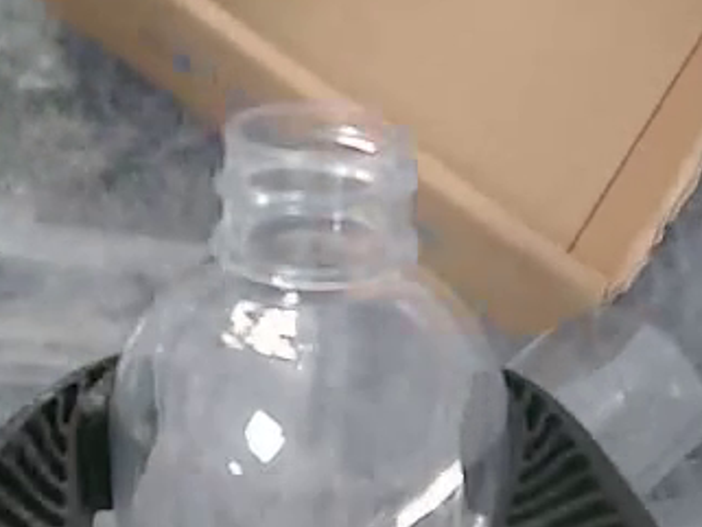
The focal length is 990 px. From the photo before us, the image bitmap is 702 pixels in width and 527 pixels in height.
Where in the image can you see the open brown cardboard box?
[171,1]

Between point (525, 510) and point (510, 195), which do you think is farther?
point (510, 195)

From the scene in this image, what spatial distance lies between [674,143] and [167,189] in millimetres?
124

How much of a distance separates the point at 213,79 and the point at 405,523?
143 millimetres

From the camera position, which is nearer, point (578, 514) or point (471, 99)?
point (578, 514)

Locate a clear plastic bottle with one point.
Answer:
[300,460]

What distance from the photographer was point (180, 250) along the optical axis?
249 mm

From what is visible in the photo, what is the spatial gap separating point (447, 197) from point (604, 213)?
2.37 inches

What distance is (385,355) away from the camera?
0.12 meters

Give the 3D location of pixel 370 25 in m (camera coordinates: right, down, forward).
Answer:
(0.005, -0.066, 0.273)

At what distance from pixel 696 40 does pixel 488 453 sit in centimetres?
20.2

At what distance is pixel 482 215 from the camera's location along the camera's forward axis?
21.3cm

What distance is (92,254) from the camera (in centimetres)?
24.5

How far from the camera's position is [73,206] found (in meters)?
0.25

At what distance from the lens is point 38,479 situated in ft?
0.35

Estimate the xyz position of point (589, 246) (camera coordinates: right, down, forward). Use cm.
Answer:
(5.8, -0.4, 24.9)

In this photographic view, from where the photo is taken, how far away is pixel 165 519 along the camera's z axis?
0.389 feet

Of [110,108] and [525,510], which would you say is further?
[110,108]

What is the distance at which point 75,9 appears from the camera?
248 mm
